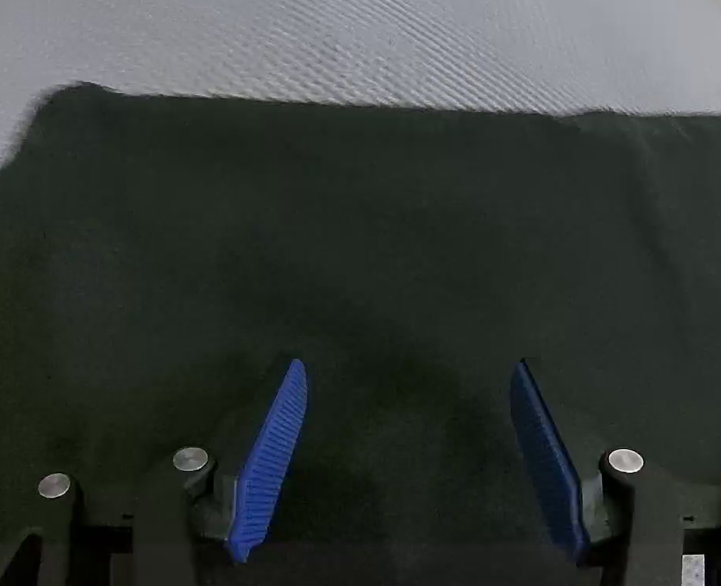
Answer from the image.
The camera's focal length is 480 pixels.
Operator: Who's farther from the camera here, the surface at (453, 296) or the surface at (287, 565)?
Robot: The surface at (453, 296)
Operator: What distance separates the surface at (654, 263) from the surface at (453, 296)? Write numbers in words.
Robot: One hundred three millimetres
Operator: I'd like the distance from the camera to the surface at (654, 263). Write numbers in words.
Robot: One hundred eighty-seven millimetres
Operator: Answer this for the image: the surface at (582, 468) closer to the camera than the surface at (715, 12)? Return a boolean.
Robot: True
Operator: How much farther into the scene does the surface at (673, 246) lie than the surface at (282, 577)? Write numbers in words.
Robot: Seventy-one millimetres
Operator: how far between the surface at (282, 577) and the surface at (673, 246)
Write numbers in words.
Robot: Two hundred twelve millimetres
Operator: What's the distance between the surface at (287, 565) and the surface at (715, 12)? Write numbers in words.
Robot: Five hundred seventy-three millimetres
